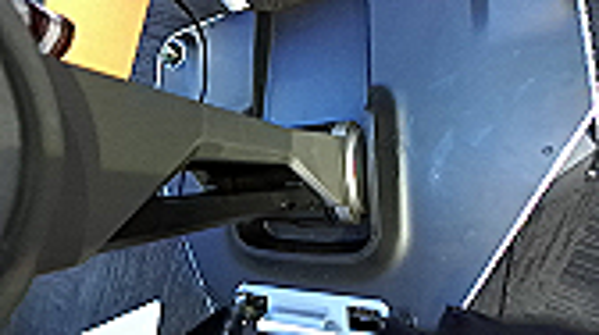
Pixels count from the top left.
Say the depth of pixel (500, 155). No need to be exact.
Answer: 35 centimeters
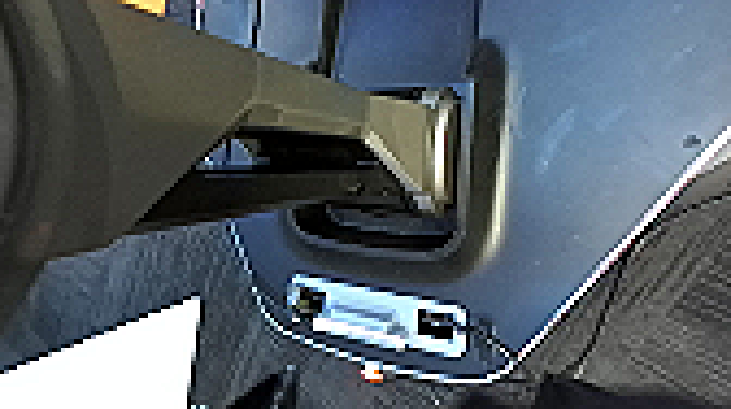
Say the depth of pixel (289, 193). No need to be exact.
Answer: 21 centimeters
